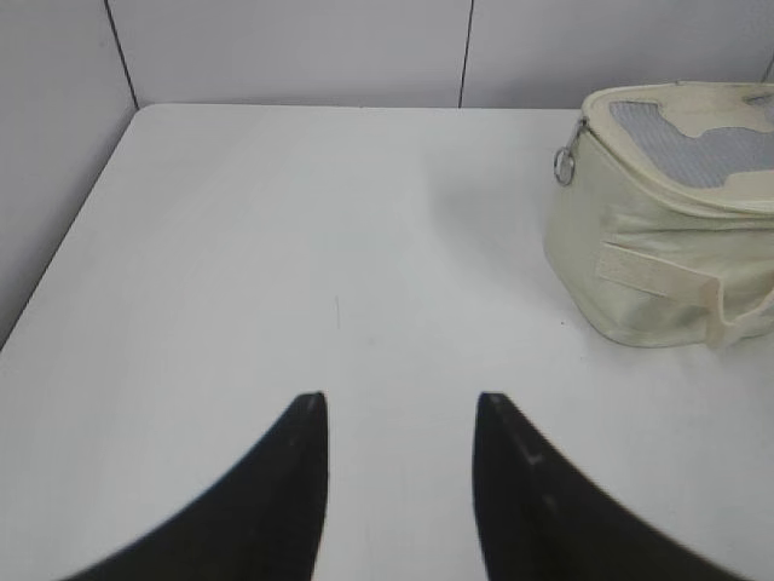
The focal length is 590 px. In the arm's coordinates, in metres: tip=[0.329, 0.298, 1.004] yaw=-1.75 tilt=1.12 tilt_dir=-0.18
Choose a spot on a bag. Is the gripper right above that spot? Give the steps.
Bag: at (653, 260)
Spot straight below the gripper: below the image
Offset right in the image ≈ 0.179 m
Offset up in the image ≈ 0.230 m
Image right, in the arm's axes = (cos(yaw), sin(yaw)) = (cos(-1.75), sin(-1.75)) = (-0.178, -0.984)
Image up, in the arm's axes = (-sin(yaw), cos(yaw)) = (0.984, -0.178)
Move = offset right × image right + offset up × image up = 0.179 × (-0.178, -0.984) + 0.230 × (0.984, -0.178) = (0.194, -0.217) m
New position = tip + move = (0.329, 0.298) + (0.194, -0.217) = (0.523, 0.081) m
Distance to move = √(0.194² + (-0.217)²) = 0.291 m
Lined up (within 0.02 m)? 0.291 ≥ 0.02, so no
